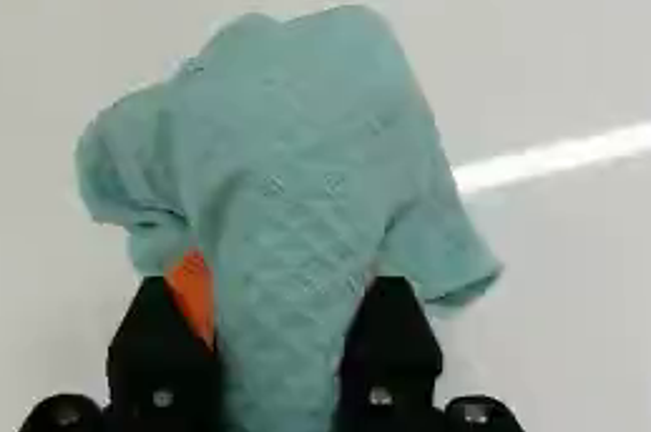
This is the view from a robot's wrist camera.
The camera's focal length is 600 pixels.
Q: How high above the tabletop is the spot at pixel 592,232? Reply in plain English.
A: It's 0 mm up.
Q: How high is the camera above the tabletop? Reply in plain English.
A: It's 273 mm up.
